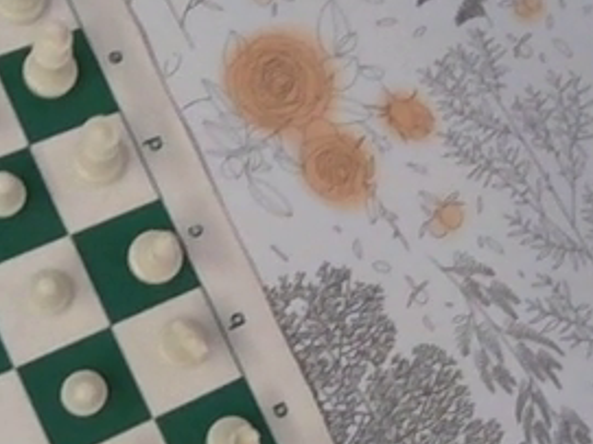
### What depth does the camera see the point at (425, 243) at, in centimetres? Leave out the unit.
38.3

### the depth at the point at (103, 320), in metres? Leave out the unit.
0.343

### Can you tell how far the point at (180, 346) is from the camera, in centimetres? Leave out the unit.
33.4

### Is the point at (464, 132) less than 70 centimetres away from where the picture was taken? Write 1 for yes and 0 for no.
1

